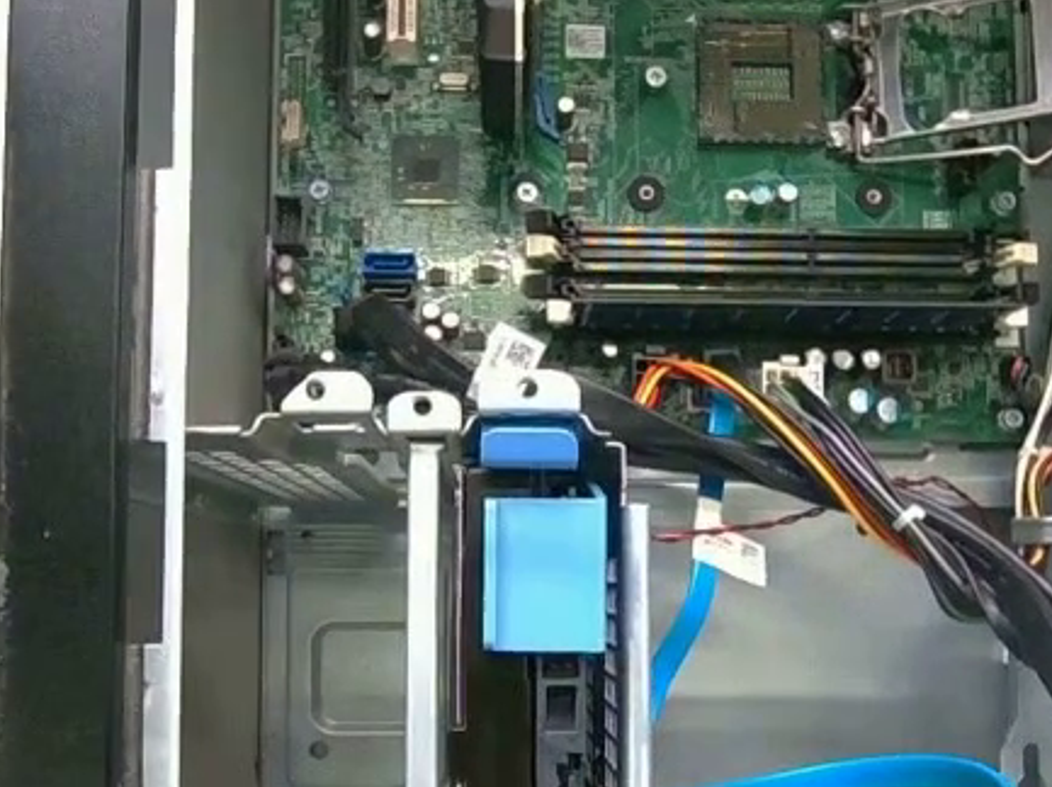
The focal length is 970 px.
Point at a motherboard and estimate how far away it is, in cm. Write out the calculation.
Position in the image: (574, 144)
Opposite edges: (278, 190), (1019, 190)
Size in the image = 1019 - 278 = 741 px
True size ≈ 24.2 cm
Distance = focal length · true size / size in the image = 970 · 24.2 / 741 = 31.7 cm
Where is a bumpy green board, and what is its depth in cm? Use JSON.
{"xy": [608, 23], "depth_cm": 31.5}
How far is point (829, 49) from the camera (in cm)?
31.5
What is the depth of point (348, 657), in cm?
31.4
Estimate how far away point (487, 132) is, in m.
0.28
